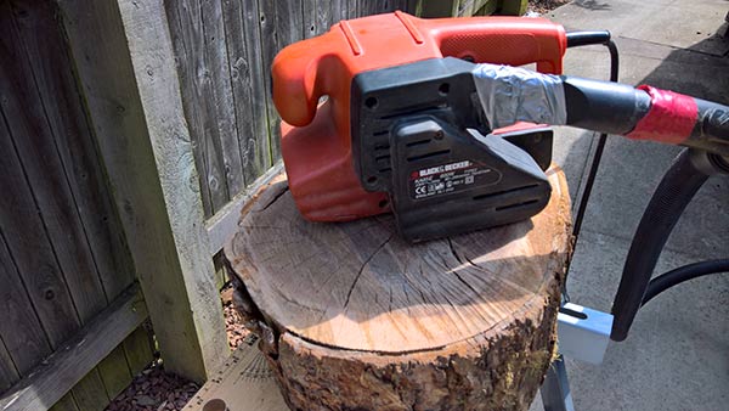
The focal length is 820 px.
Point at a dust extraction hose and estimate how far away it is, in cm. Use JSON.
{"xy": [654, 240], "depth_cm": 92.6}
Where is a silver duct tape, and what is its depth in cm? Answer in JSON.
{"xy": [519, 95], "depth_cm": 73.5}
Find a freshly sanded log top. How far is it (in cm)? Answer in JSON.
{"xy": [393, 275], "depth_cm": 78.1}
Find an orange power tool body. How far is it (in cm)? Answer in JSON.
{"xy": [372, 52], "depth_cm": 74.0}
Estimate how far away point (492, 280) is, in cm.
77.1
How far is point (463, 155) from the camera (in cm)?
74.8
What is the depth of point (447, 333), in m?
0.726
